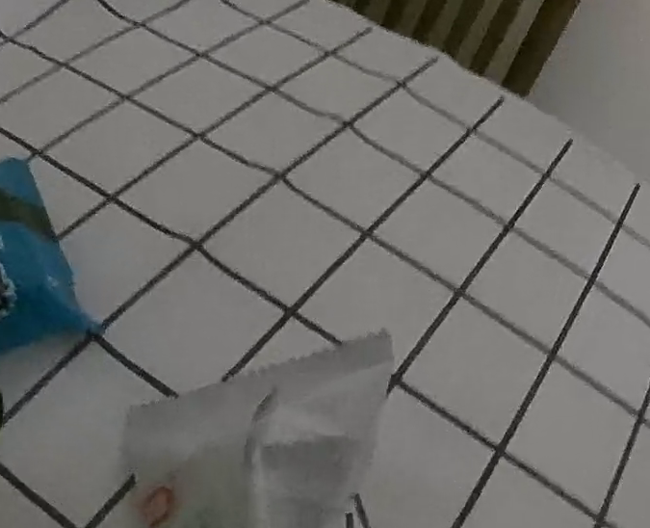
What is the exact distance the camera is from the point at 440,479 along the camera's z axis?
0.657 ft

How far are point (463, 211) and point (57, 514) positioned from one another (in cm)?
18.9

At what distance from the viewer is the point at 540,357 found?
0.24 meters

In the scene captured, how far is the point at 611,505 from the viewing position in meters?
0.21

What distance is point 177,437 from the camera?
0.552 ft

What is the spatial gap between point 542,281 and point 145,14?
22.6 centimetres

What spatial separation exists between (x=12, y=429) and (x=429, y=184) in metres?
0.18

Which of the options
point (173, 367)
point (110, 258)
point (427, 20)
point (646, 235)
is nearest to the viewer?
point (173, 367)

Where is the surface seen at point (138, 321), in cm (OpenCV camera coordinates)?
(-5.7, 1.6, 21.4)

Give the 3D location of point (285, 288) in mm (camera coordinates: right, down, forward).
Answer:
(-13, 8, 236)

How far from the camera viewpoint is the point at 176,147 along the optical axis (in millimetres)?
273

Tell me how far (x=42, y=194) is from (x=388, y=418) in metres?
0.14

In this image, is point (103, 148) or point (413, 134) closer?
point (103, 148)

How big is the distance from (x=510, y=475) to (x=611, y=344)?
7.8cm

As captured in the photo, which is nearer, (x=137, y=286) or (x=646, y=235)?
(x=137, y=286)

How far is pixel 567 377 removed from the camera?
23.8 centimetres

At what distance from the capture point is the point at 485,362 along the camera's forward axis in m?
0.23

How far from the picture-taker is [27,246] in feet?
0.63

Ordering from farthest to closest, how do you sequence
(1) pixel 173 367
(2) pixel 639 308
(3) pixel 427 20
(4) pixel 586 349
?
1. (3) pixel 427 20
2. (2) pixel 639 308
3. (4) pixel 586 349
4. (1) pixel 173 367

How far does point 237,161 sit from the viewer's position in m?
0.27

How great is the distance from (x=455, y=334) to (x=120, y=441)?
0.378ft

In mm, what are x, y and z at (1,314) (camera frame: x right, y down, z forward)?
(-89, 11, 184)

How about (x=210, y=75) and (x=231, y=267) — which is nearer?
(x=231, y=267)
